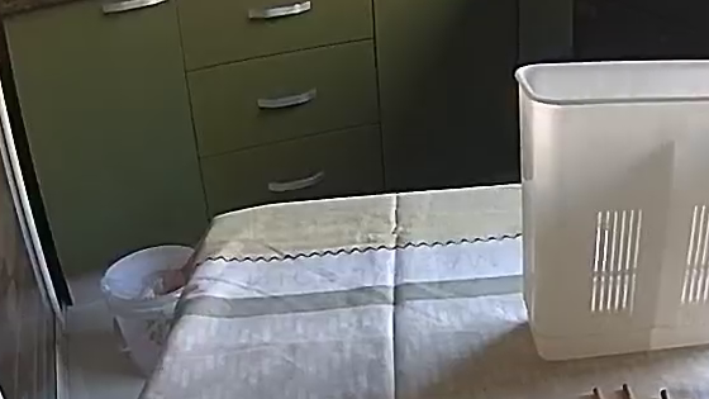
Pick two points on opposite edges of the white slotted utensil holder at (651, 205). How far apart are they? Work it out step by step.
Physical size ≈ 16.6 cm
Edges: (655, 62), (666, 350)
Size in pixels = √((666 - 655)² + (350 - 62)²) = 288 px
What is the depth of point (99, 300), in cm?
181.2
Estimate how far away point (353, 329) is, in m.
0.477
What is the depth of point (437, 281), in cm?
52.4
